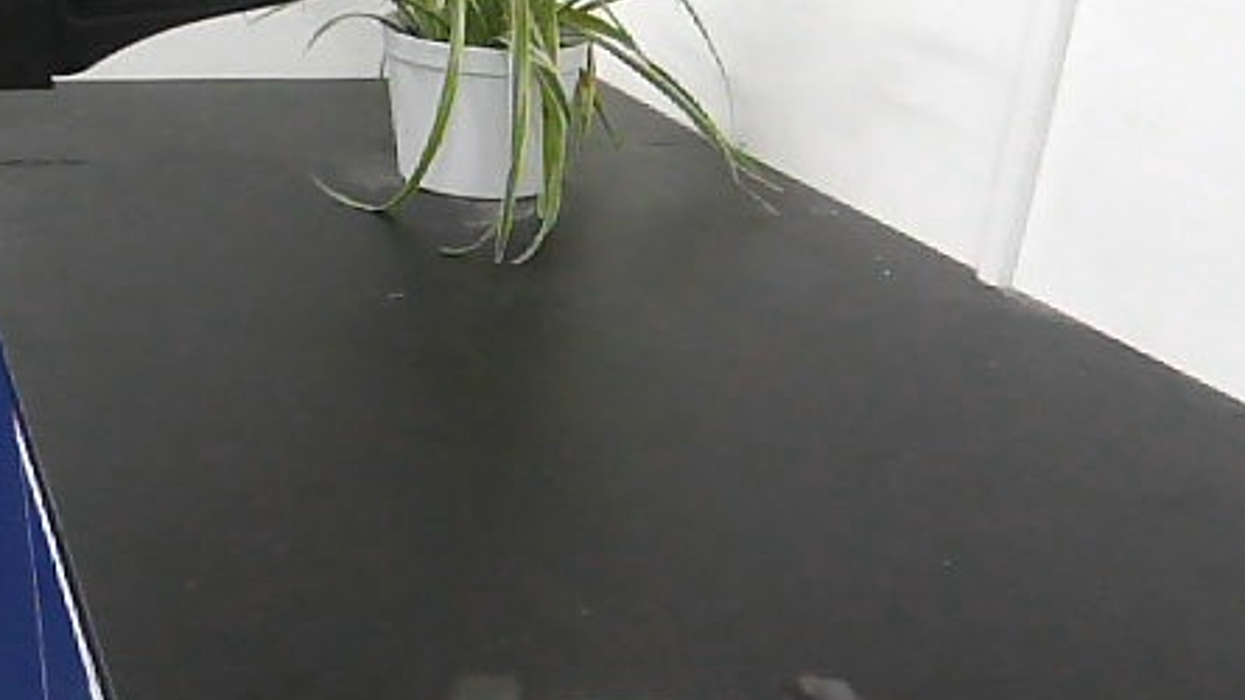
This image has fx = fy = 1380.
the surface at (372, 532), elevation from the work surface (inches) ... 0.0
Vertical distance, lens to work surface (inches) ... 13.9
